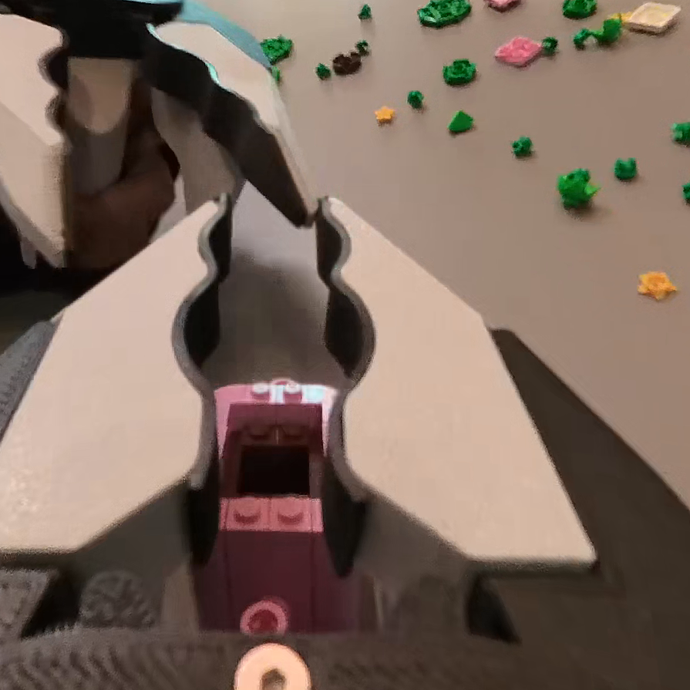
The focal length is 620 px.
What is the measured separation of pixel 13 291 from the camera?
28.4cm

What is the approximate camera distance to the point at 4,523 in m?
0.07

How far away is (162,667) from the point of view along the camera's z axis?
0.05m

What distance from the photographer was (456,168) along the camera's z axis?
260 millimetres

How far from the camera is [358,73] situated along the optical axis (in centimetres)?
32.1

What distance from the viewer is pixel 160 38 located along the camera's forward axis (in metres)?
0.17

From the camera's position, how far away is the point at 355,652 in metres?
0.06
